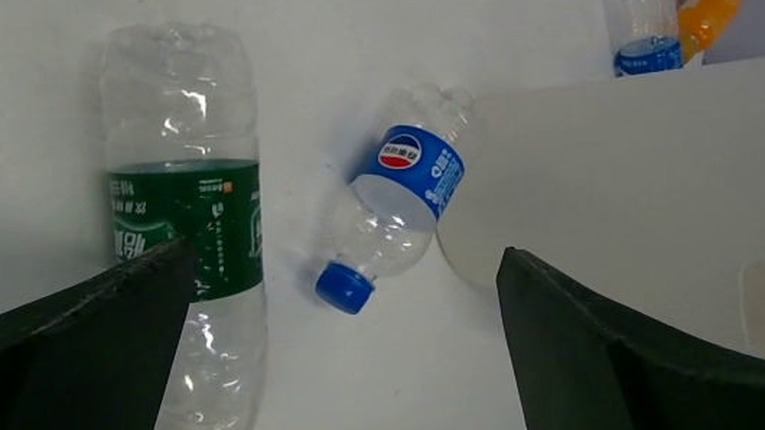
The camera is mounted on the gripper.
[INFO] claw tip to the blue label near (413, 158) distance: 19.2cm
